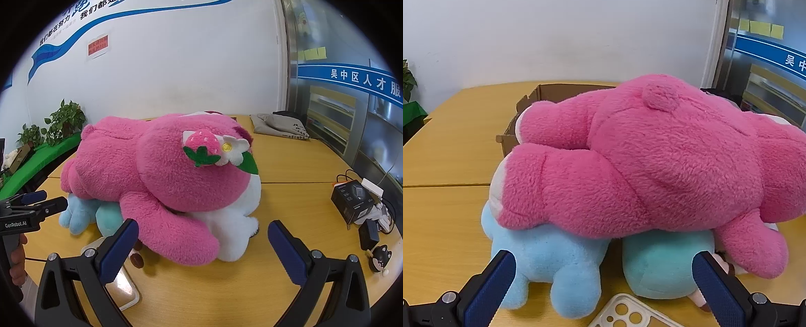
distance camera to the light blue plush at (552, 273):
0.165 m.
the brown cardboard box at (561, 92) or the big pink strawberry bear at (659, 166) in front:
The big pink strawberry bear.
front-most of the teal plush at (663, 263), the point at (445, 251):
The teal plush at (663, 263).
measured distance the teal plush at (663, 263) to the light blue plush at (552, 273):
0.099 m.
the point at (516, 267) distance to camera:
0.170 m.
the point at (673, 271) camera distance:
0.162 m.
the point at (693, 88) z-depth:
0.166 m.
